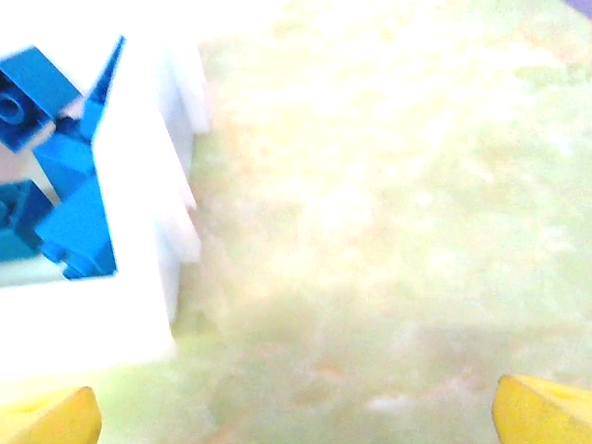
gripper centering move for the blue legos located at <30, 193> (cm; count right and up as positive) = -12.0, +1.8
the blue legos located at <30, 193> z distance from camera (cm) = 18.0
